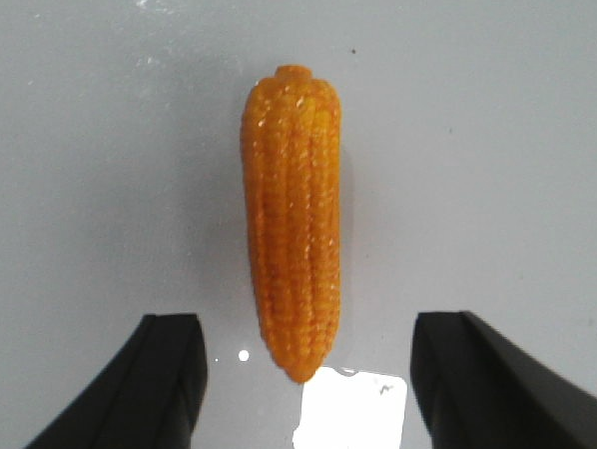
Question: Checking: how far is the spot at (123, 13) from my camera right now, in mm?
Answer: 248 mm

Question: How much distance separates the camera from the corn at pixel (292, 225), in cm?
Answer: 20.8 cm

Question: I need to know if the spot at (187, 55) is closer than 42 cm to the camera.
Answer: Yes

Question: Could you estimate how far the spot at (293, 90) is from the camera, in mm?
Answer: 209 mm

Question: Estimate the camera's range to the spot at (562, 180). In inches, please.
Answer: 10.1 in

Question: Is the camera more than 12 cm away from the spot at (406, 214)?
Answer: Yes

